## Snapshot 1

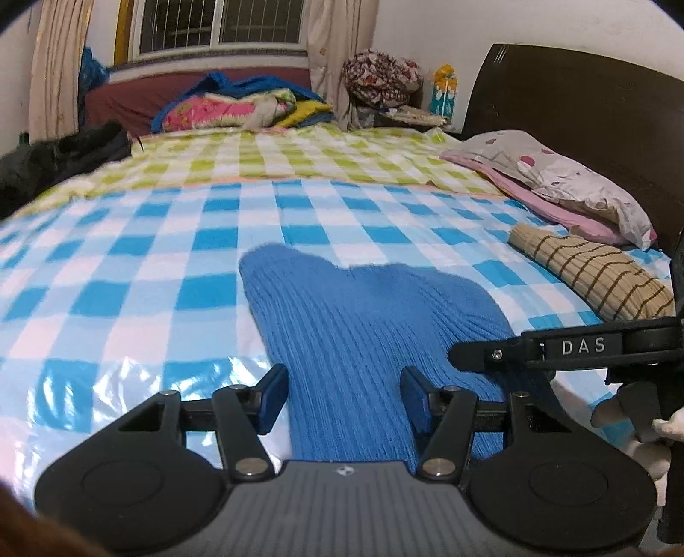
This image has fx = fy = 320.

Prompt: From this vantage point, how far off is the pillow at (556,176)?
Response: 66.1 centimetres

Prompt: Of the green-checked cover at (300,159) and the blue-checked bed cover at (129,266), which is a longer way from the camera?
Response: The green-checked cover

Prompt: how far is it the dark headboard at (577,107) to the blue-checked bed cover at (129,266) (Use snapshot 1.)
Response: 139.0 centimetres

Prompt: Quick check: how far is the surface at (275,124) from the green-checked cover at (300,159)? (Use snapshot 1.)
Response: 105.9 centimetres

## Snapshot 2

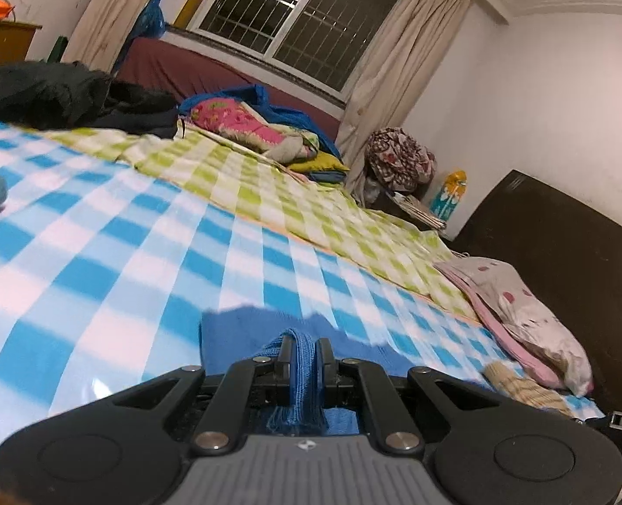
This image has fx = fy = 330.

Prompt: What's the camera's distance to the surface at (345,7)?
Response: 199.2 centimetres

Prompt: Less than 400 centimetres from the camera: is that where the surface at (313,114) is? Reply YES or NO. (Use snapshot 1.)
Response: YES

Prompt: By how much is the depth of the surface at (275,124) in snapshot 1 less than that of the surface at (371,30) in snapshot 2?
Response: 59.0 centimetres

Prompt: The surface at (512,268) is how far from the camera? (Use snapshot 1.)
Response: 38.4 centimetres

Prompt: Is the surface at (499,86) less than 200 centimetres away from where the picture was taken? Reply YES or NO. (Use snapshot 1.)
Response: YES

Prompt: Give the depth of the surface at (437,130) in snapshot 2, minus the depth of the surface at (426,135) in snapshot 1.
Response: 100.8 centimetres

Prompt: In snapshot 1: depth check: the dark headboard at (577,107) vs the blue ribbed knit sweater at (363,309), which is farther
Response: The dark headboard

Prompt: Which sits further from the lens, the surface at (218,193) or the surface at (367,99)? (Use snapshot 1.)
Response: The surface at (367,99)

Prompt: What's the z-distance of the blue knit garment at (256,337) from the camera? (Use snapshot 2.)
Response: 29.3 centimetres

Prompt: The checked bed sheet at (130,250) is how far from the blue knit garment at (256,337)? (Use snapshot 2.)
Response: 17.5 centimetres

